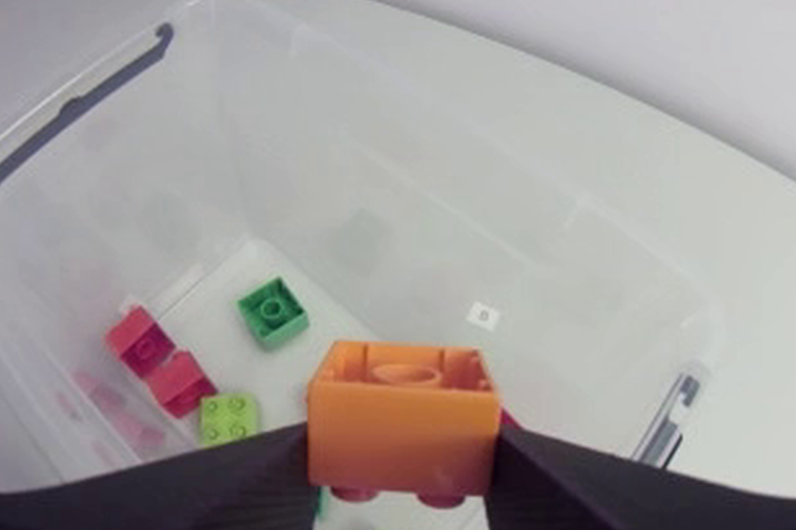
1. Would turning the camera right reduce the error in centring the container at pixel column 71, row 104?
no
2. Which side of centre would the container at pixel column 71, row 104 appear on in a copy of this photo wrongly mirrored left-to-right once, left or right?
right
